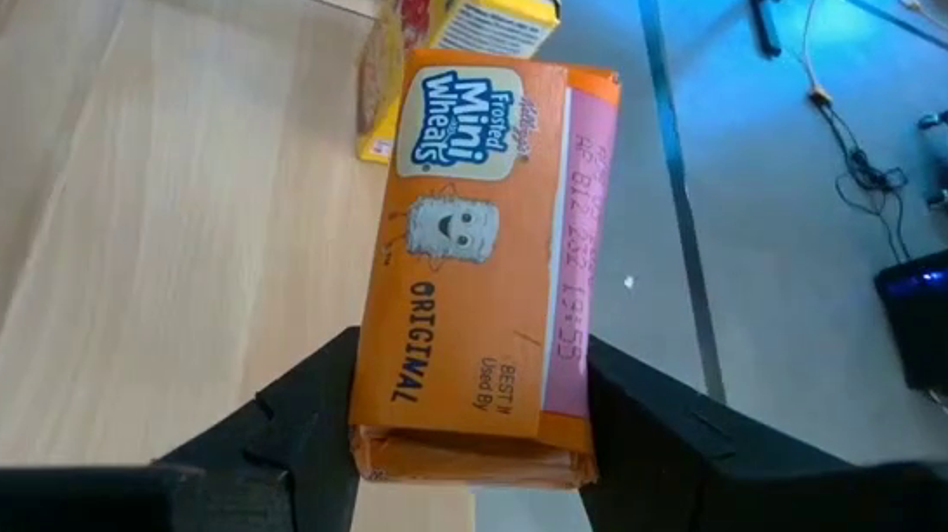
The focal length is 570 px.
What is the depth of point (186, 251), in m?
0.242
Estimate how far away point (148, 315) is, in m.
0.226
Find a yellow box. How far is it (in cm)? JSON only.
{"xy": [474, 0], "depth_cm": 19.6}
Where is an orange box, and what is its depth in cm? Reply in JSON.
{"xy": [468, 392], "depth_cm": 8.0}
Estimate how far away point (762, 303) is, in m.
1.924
